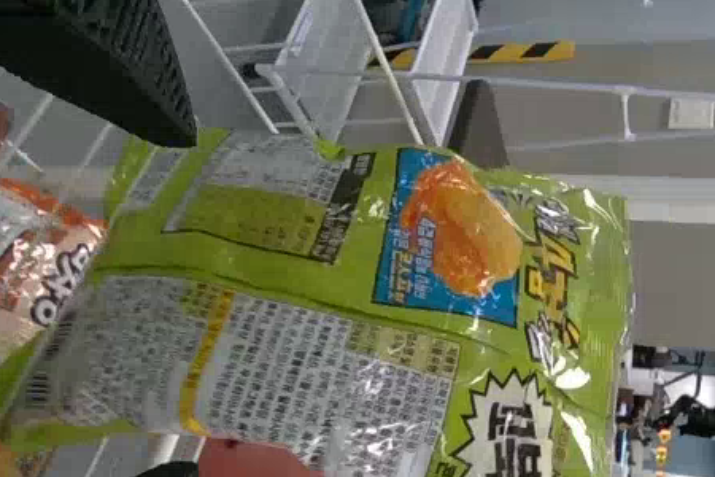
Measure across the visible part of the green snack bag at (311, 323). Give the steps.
Real size ≈ 19.2 cm
Endpoints: (94, 260), (614, 412)
Size in the image = √((614 − 94)² + (412 − 260)²) = 542 px
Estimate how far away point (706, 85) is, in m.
1.803
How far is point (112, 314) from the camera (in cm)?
20.4
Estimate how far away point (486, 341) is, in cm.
19.9
